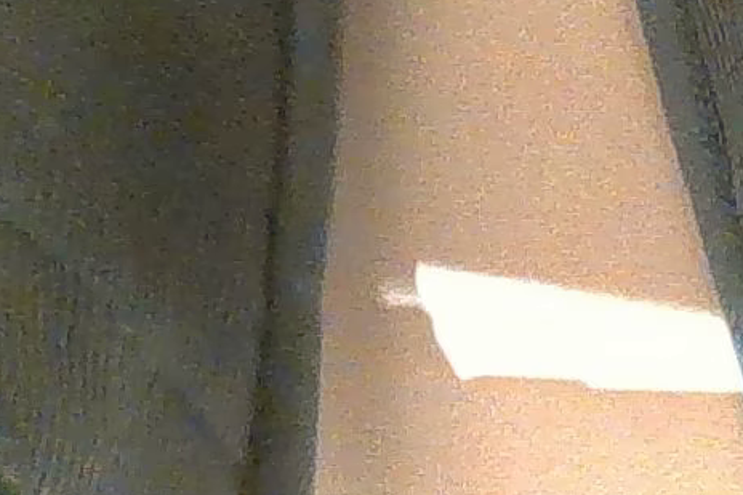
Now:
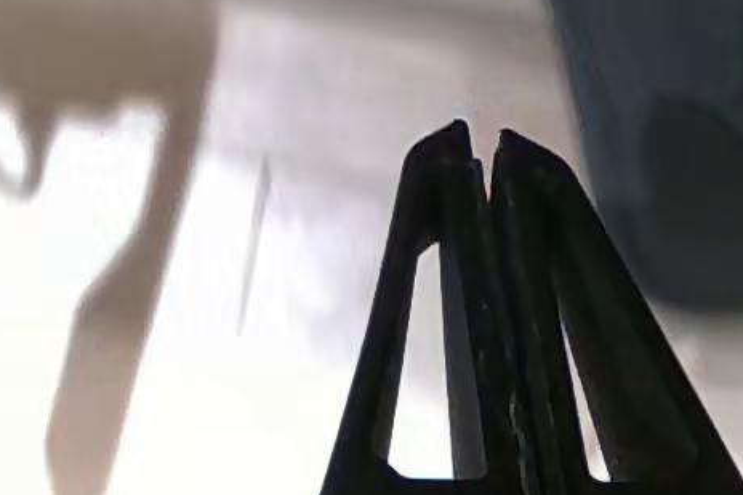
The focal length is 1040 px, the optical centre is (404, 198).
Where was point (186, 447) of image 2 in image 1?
out of view
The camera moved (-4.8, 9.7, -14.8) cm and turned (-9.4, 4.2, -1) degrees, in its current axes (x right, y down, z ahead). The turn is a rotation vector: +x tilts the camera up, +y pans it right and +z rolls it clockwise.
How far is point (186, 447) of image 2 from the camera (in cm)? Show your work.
Match in image 1: out of view, so can't triangulate
Depth ~ 38.2 cm
